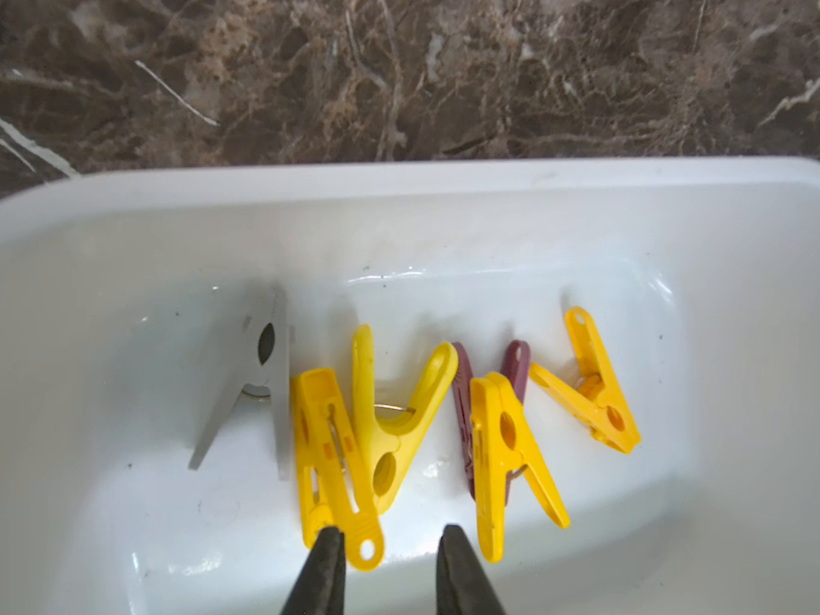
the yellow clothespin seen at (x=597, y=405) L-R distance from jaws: 7.7cm to the right.
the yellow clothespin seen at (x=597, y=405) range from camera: 15.0cm.
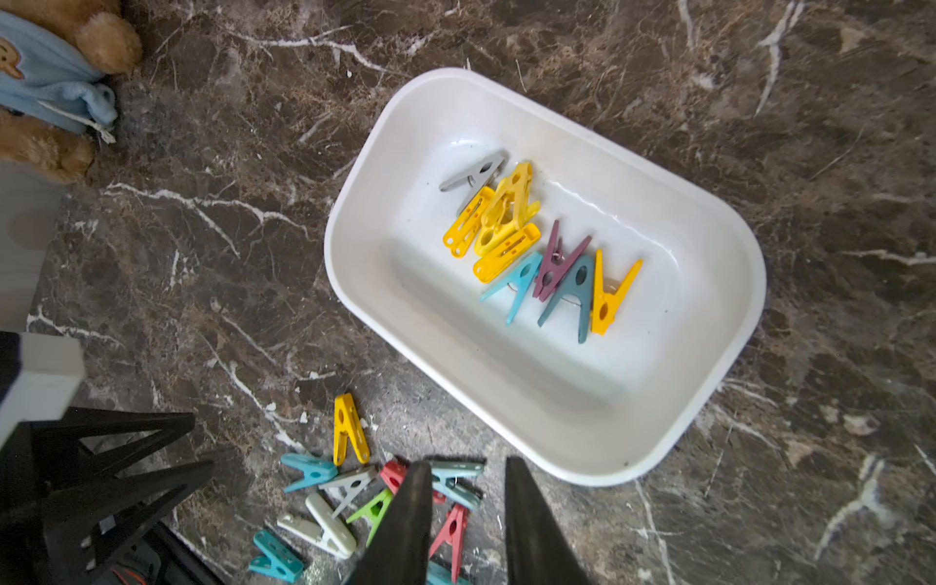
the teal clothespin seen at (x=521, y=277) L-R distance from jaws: 3.9cm to the right.
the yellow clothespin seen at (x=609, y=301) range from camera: 22.5cm.
